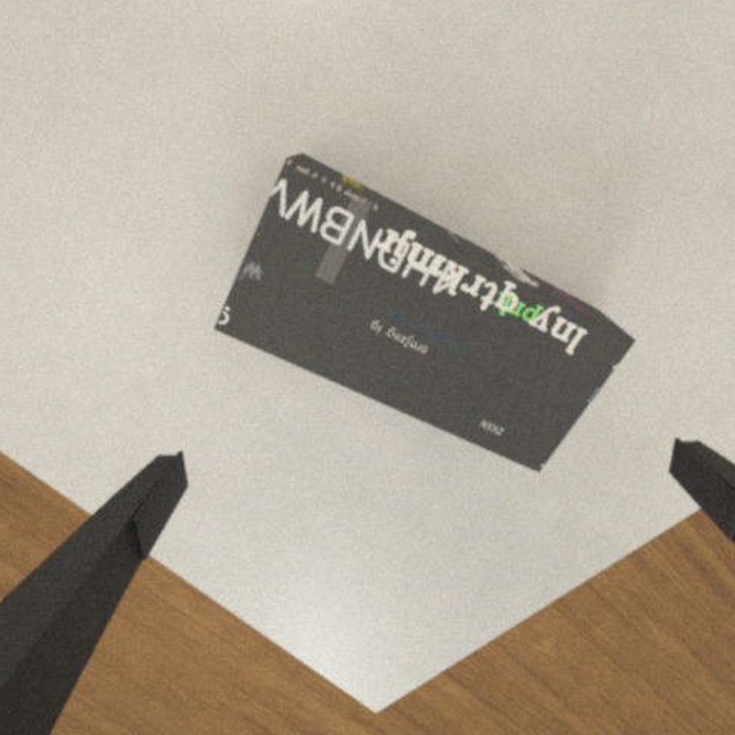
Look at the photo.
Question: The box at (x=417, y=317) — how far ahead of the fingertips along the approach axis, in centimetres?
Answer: 6.1 cm.

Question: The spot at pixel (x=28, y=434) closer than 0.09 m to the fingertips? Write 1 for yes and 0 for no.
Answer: 0

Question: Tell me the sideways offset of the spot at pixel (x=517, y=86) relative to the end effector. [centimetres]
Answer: Right: 3.6 cm.

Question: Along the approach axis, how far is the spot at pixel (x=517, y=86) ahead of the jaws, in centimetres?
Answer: 9.2 cm.

